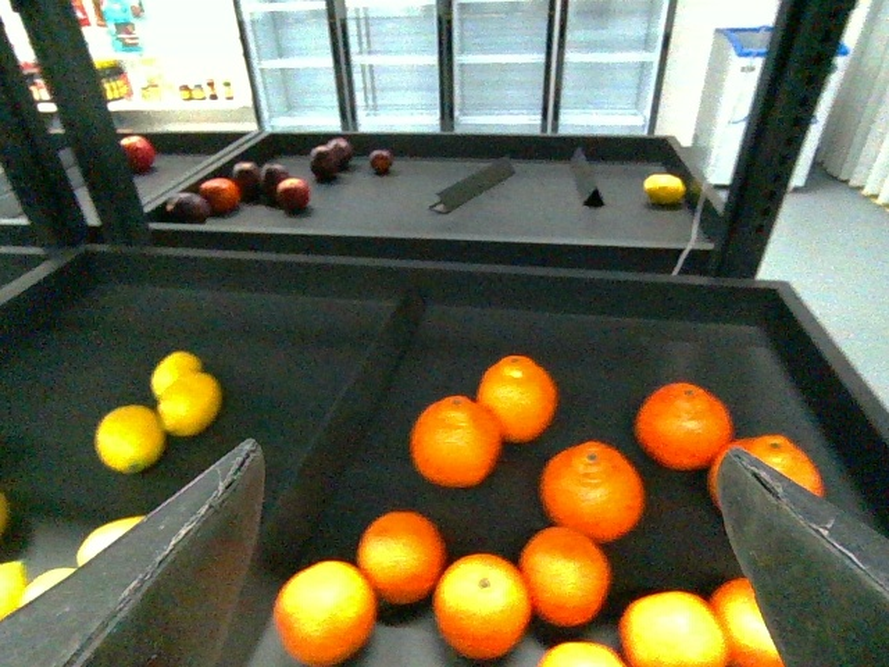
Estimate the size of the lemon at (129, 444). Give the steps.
Physical span ≈ 7.8 cm
Endpoints: (129, 406), (129, 473)
Apparent span = 473 - 406 = 67 px
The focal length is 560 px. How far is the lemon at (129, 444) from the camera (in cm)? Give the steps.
Depth = focal length * physical span / apparent span = 560 * 7.8 / 67 = 65.2 cm
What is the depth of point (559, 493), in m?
0.518
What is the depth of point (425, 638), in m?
0.461
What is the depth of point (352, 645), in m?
0.430
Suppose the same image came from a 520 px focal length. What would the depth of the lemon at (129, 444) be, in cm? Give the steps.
Depth = focal length * physical span / apparent span = 520 * 7.8 / 67 = 60.5 cm
